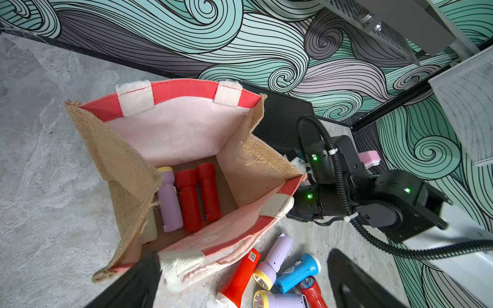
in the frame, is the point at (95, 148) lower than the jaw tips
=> No.
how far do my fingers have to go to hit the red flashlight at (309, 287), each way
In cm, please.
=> Move the gripper 15.9 centimeters to the right, 36.1 centimeters down and 17.6 centimeters forward.
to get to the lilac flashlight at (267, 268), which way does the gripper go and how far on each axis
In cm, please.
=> 5.6 centimeters to the right, 30.0 centimeters down and 18.0 centimeters forward, relative to the hand.
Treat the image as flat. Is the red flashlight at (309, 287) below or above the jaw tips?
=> In the image, the red flashlight at (309, 287) is below the jaw tips.
